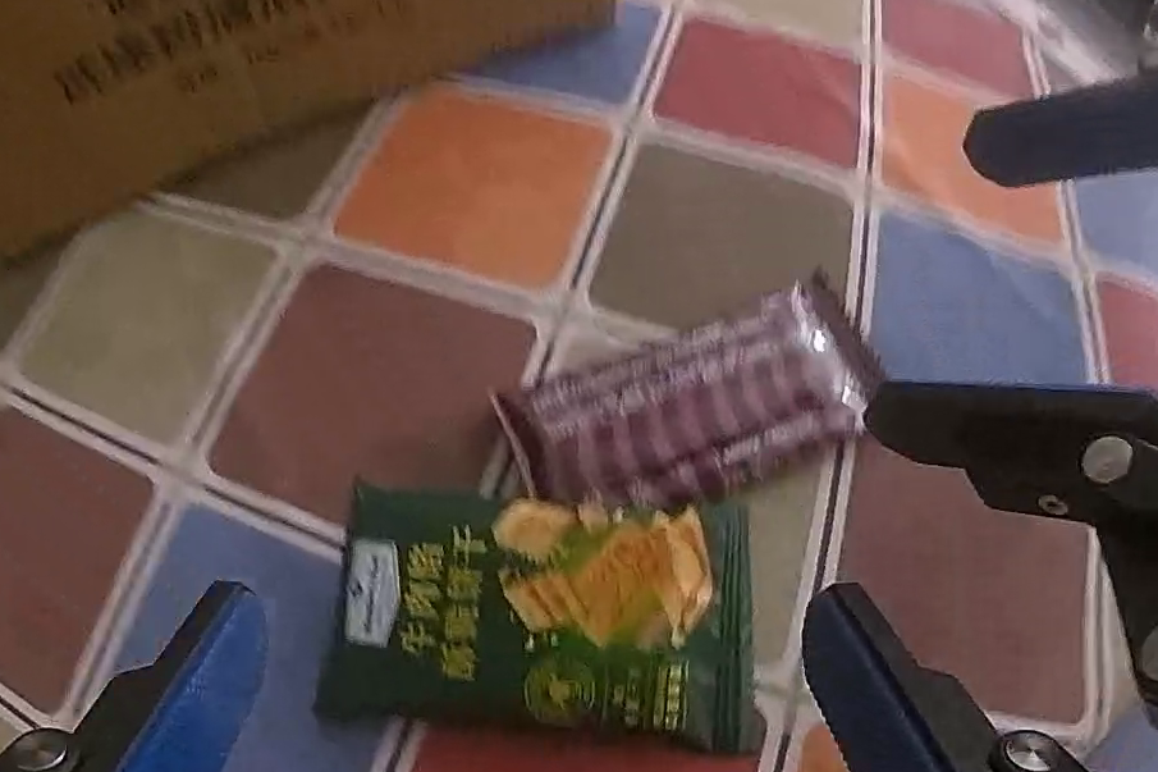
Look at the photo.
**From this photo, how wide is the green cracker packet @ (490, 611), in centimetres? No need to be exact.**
Around 4 centimetres across.

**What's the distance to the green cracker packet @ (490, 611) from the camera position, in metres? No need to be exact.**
Maybe 0.15 metres.

